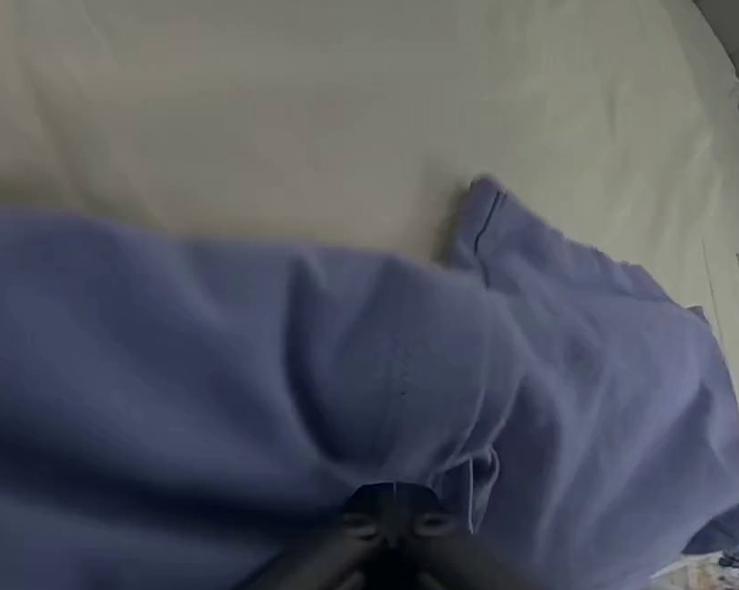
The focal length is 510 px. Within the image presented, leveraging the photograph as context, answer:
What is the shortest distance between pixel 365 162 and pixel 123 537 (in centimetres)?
13.6

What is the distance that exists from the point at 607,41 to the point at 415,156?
324 millimetres

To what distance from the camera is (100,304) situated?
0.096 metres

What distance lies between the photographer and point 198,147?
135 mm

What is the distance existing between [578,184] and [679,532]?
0.627 feet

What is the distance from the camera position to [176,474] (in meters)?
0.098

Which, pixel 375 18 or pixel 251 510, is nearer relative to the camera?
pixel 251 510

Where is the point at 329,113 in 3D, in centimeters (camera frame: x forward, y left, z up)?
(16.8, 1.4, 6.2)

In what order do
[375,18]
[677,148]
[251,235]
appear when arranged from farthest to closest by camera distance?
[677,148] > [375,18] > [251,235]

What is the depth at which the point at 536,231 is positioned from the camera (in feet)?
0.646

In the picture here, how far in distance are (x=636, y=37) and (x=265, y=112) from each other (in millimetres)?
498

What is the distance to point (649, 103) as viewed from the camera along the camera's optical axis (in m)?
0.416

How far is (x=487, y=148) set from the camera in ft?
0.727

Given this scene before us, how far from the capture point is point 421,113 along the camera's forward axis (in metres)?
0.199

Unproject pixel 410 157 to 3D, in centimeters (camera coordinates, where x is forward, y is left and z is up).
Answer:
(18.8, -1.5, 5.2)

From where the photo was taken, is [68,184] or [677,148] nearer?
[68,184]

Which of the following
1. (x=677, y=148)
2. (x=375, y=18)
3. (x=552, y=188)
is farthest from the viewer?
(x=677, y=148)

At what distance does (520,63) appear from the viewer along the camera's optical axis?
264 millimetres

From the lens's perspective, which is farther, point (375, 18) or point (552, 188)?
point (552, 188)

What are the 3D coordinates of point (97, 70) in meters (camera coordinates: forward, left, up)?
(0.119, 0.075, 0.060)

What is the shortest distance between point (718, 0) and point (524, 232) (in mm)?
1049

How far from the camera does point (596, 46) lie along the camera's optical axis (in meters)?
0.360

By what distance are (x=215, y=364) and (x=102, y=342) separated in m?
0.024
